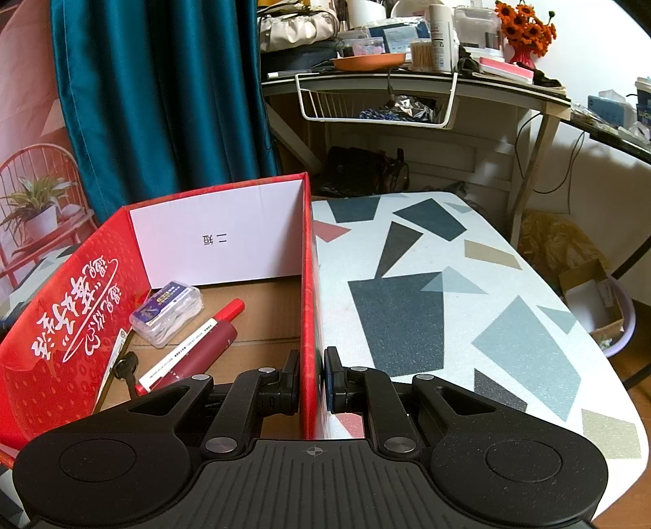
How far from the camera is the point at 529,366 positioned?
235 mm

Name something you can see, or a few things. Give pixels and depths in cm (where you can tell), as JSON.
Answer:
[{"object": "patterned tabletop", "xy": [447, 305], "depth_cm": 31.8}, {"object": "red box", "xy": [309, 285]}, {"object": "cluttered desk", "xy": [407, 77], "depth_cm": 49.5}, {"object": "red marker", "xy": [228, 313], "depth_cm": 31.3}, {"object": "teal curtain", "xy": [162, 101], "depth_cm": 47.7}, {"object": "maroon tube", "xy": [207, 350], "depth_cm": 26.9}]

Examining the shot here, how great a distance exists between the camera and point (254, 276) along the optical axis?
36.0cm

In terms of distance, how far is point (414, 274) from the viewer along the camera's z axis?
1.205 ft

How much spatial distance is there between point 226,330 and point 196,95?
0.481m

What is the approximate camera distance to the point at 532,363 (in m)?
0.236

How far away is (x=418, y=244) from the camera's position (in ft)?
1.385

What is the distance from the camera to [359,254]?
1.365 ft

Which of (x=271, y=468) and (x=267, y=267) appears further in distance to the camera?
(x=267, y=267)

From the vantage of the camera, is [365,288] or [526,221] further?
[526,221]

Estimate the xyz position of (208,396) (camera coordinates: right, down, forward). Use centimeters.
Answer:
(-3.1, 3.4, 8.2)

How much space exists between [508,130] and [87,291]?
4.059 ft

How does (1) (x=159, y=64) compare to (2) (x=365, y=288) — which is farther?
(1) (x=159, y=64)

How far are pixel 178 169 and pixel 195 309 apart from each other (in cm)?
39.4

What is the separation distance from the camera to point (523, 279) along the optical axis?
338mm

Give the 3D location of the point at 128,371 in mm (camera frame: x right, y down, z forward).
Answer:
(-187, 89, 259)

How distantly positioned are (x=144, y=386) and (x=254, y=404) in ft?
0.728

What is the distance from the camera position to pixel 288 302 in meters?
0.333
